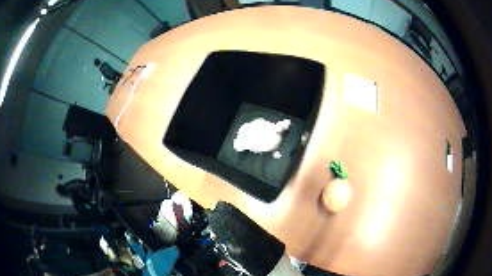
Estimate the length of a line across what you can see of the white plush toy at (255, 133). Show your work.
True size: about 14.8 cm
Endpoints: (237, 130), (281, 138)
Size in pixels = sqrt((281 - 237)^2 + (138 - 130)^2) = 45 px
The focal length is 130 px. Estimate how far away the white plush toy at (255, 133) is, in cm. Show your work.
Depth = focal length * true size / size in pixels = 130 * 14.8 / 45 = 42.8 cm
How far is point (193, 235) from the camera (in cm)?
102.5
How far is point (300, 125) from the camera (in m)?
0.445
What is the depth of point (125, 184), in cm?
211.9
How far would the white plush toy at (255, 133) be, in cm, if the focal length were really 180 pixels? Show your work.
Depth = focal length * true size / size in pixels = 180 * 14.8 / 45 = 59.2 cm
